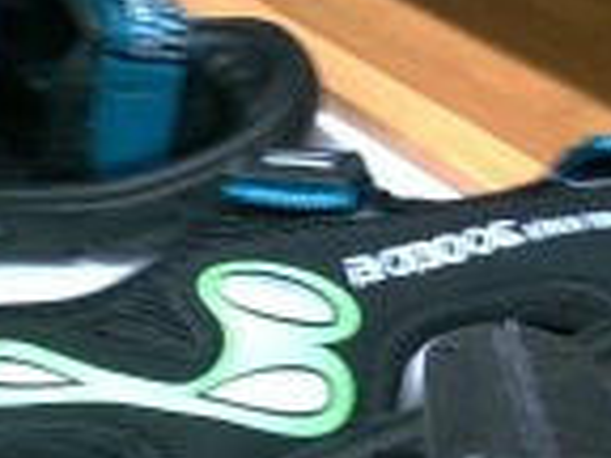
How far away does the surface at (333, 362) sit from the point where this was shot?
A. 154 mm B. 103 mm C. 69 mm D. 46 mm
A.

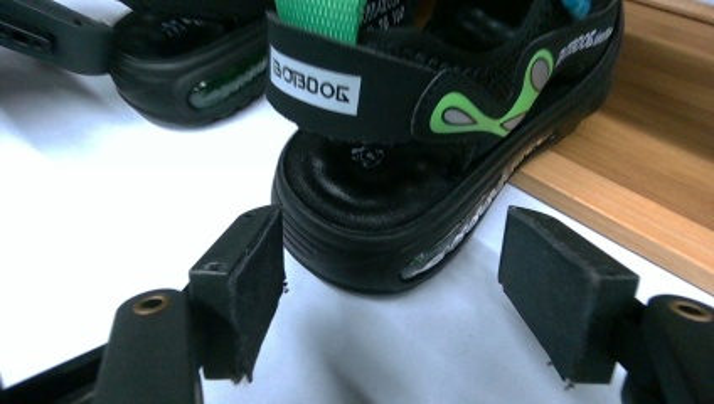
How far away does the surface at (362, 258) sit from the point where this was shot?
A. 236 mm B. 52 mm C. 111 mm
C.

